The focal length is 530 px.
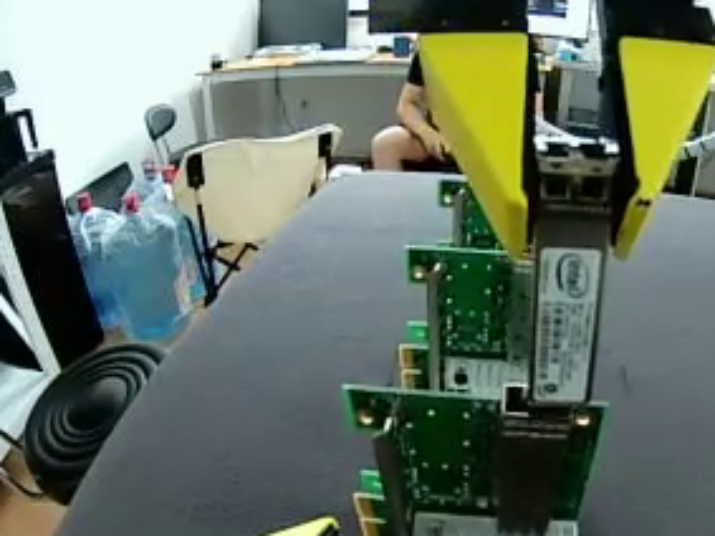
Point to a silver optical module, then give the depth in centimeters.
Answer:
[567,289], 10.4 centimeters

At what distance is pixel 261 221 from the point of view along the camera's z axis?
5.185ft

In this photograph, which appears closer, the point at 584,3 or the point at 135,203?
the point at 135,203

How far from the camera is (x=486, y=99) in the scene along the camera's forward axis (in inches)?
4.77

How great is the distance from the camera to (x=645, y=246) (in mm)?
499

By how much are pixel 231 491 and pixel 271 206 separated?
4.344 ft

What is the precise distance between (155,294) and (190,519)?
1627 mm

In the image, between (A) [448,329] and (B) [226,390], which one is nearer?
(A) [448,329]

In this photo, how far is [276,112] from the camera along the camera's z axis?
3.18 metres

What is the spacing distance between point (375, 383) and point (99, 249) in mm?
1685

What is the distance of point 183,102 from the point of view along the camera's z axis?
2.71 m

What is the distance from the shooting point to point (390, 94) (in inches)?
115.07

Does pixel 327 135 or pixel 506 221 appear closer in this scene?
pixel 506 221

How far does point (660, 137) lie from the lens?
0.11 meters

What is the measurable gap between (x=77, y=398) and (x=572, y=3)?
2.66 metres

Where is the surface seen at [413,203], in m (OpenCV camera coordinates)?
(0.065, -0.077, 0.634)

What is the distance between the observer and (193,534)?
0.852ft

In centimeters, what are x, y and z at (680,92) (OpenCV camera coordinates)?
(7.6, -4.7, 10.9)
